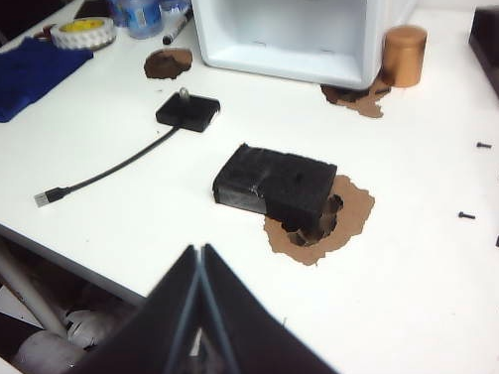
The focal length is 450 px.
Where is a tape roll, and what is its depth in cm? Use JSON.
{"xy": [93, 32], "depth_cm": 78.5}
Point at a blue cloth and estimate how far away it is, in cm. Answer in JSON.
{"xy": [10, 79], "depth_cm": 75.8}
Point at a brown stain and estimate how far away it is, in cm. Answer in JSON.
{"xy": [358, 200], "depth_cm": 44.2}
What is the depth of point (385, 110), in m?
0.528
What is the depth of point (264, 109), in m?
0.571
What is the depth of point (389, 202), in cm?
43.7
